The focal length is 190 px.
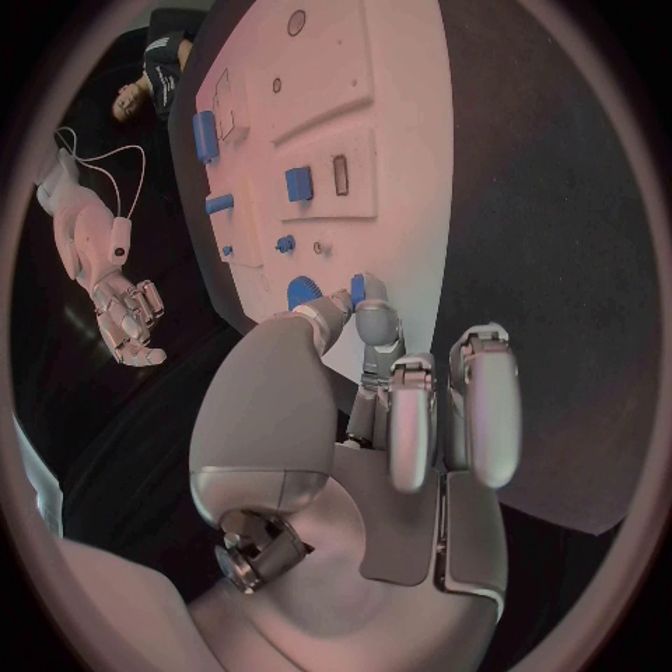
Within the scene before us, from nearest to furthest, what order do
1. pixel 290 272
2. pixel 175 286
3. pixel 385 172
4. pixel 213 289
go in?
pixel 385 172 → pixel 290 272 → pixel 213 289 → pixel 175 286

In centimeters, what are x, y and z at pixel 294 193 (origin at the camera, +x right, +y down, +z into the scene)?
(-3.7, -9.4, 13.9)

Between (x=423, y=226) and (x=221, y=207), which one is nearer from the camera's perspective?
(x=423, y=226)

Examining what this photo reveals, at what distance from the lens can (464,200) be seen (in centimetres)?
9.4

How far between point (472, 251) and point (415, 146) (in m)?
0.067

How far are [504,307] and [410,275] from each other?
74 mm

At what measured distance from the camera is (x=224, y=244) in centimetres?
29.6

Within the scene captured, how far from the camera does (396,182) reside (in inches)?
4.48

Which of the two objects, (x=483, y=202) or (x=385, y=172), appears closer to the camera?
(x=483, y=202)

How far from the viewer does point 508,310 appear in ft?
0.340

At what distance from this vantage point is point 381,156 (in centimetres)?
10.9

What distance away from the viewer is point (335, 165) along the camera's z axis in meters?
0.125

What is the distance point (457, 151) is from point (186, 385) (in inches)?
40.32

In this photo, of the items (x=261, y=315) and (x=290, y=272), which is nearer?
(x=290, y=272)

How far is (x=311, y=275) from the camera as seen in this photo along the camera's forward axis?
212 millimetres

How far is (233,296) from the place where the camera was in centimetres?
42.6

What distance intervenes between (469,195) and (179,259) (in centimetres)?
112.7

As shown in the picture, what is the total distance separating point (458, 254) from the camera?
4.42 inches

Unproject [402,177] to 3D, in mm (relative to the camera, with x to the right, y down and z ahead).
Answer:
(43, -87, 109)

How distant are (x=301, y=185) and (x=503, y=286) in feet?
0.541

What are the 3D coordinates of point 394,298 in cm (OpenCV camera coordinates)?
(4.7, -2.6, 16.0)

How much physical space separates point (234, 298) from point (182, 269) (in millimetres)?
668

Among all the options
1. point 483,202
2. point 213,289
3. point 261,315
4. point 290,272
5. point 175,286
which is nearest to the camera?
point 483,202
